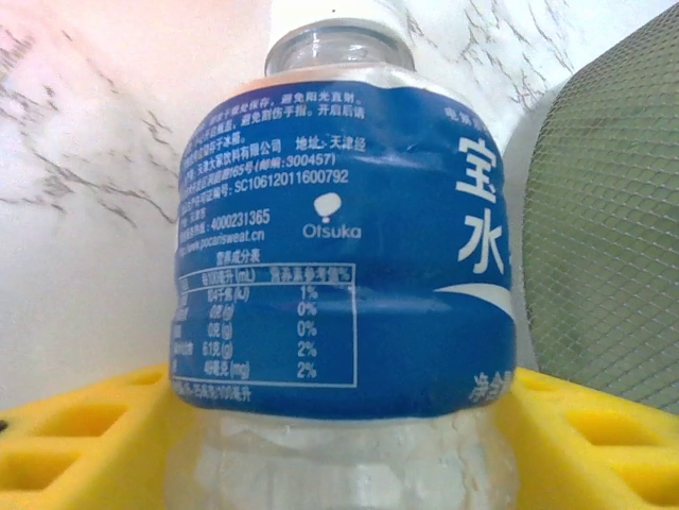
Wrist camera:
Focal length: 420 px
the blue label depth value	6 cm
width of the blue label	6 cm
